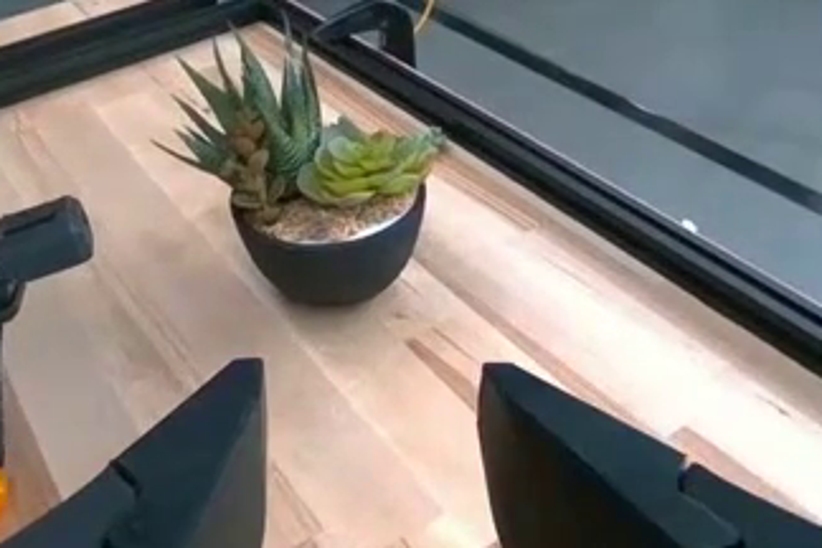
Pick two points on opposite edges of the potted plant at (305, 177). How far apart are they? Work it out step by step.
True size ≈ 12.2 cm
Edges: (212, 116), (411, 247)
Apparent size = √((411 − 212)² + (247 − 116)²) = 238 px
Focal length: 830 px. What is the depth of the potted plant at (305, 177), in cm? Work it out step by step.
Depth = focal length × true size ÷ apparent size = 830 × 12.2 ÷ 238 = 42.5 cm
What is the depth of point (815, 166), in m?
1.95
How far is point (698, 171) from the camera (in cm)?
197.3
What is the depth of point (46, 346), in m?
0.44
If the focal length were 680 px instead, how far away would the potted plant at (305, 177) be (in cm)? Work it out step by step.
Depth = focal length × true size ÷ apparent size = 680 × 12.2 ÷ 238 = 34.9 cm
